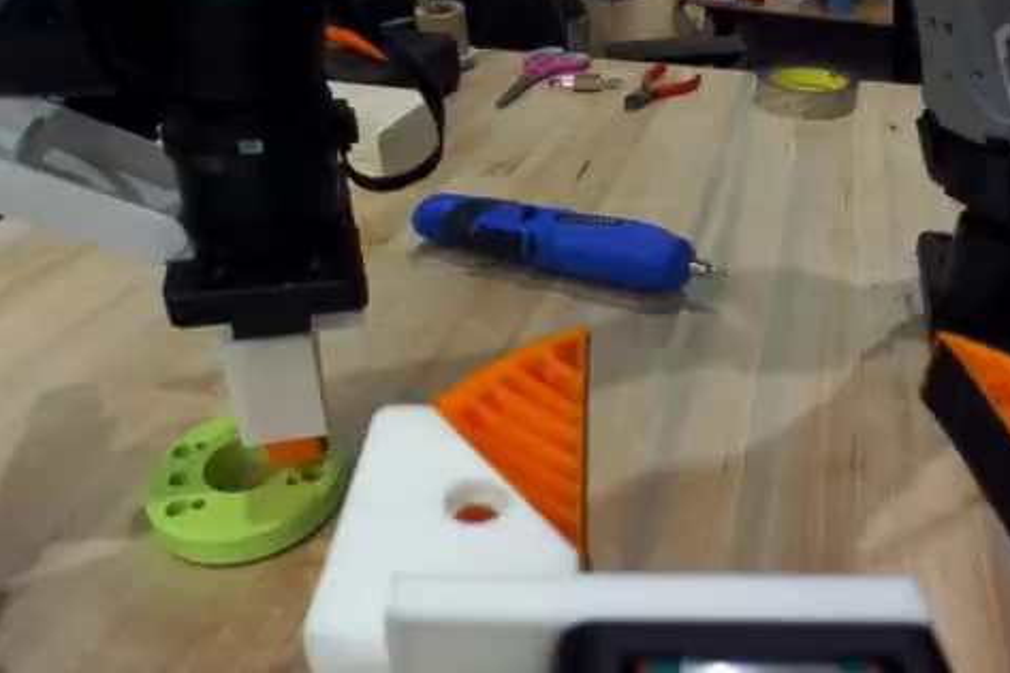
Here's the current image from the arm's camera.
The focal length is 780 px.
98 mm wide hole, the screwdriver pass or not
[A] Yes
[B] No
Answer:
[A] Yes
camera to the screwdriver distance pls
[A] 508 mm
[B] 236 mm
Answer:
[A] 508 mm
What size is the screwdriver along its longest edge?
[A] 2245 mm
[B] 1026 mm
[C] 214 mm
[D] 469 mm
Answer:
[C] 214 mm
